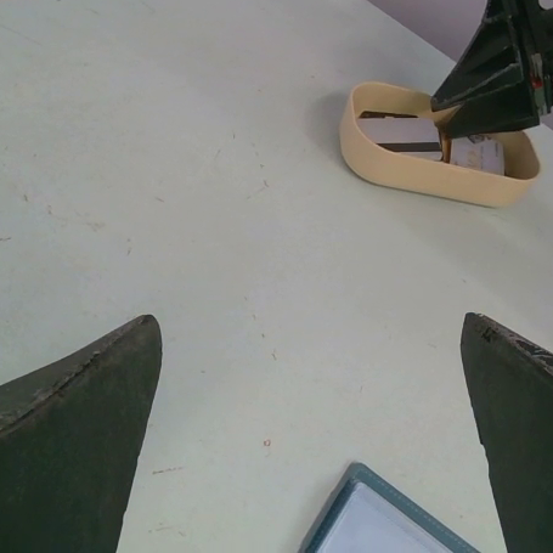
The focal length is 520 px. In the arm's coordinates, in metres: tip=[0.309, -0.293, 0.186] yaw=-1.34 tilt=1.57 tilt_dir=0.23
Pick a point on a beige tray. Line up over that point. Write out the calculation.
Beige tray: pixel (408, 173)
Where the gripper would land: (224, 497)
Gap right in the picture ≈ 0.124 m
Gap up in the picture ≈ 0.262 m
Picture right, in the arm's axes = (cos(yaw), sin(yaw)) = (cos(-1.34), sin(-1.34)) = (0.229, -0.973)
Picture up, in the arm's axes = (-sin(yaw), cos(yaw)) = (0.973, 0.229)
Move = gap right · picture right + gap up · picture up = 0.124 · (0.229, -0.973) + 0.262 · (0.973, 0.229) = (0.283, -0.061) m
New position = tip + move = (0.309, -0.293) + (0.283, -0.061) = (0.592, -0.354) m
Length of the move = √(0.283² + (-0.061)²) = 0.289 m
Lined up before moving (within 0.02 m)? 0.289 ≥ 0.02, so no
